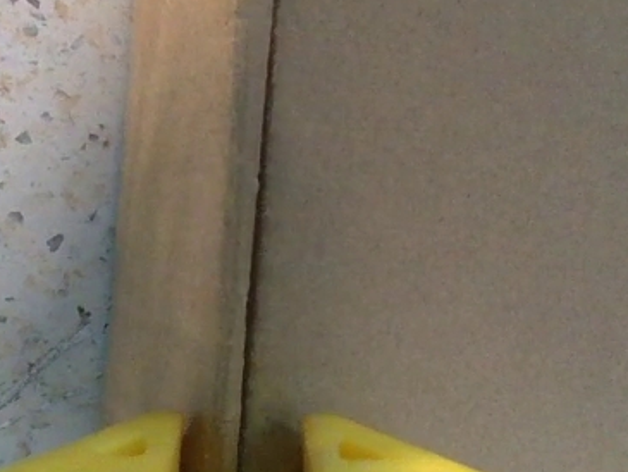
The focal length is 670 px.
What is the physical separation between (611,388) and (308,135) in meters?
0.080

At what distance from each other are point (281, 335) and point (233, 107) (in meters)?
0.031

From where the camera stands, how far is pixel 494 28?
0.111m

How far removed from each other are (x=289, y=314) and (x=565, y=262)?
0.187ft

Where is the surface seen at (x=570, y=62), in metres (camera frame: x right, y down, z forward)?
(0.045, -0.030, 0.122)

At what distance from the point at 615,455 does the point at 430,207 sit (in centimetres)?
6.5

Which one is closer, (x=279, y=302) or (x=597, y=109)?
(x=279, y=302)

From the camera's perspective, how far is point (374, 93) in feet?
0.324

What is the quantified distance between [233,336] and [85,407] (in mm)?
57

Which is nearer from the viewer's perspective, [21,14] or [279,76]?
[279,76]

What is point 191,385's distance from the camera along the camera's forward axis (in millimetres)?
90

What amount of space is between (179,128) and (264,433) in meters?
0.046

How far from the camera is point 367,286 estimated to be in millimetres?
99

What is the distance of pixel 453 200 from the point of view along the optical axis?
0.108 meters

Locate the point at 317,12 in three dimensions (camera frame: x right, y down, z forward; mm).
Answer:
(0, -31, 92)

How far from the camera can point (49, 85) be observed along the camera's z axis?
0.403ft

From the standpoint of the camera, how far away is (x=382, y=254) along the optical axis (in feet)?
0.330

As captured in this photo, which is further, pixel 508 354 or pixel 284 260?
pixel 508 354

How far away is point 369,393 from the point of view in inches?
3.95

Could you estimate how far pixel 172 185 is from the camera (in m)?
0.100

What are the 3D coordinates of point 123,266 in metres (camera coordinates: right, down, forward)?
(-0.035, 0.006, 0.121)
